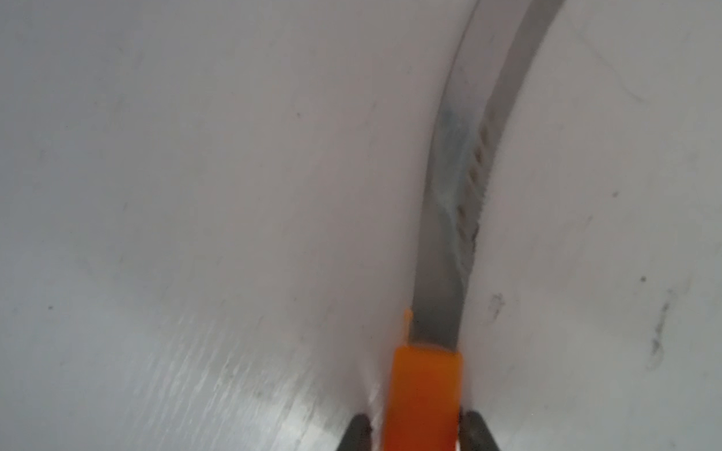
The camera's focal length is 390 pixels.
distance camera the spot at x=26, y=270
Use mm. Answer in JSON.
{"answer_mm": 101}
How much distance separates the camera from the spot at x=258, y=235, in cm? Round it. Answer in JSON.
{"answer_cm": 9}
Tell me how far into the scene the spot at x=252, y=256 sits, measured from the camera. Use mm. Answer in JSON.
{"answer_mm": 95}
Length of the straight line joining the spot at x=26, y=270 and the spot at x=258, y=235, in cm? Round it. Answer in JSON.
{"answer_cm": 6}
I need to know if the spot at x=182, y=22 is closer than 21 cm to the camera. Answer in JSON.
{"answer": true}
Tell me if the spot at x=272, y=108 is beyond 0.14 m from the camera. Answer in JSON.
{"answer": false}
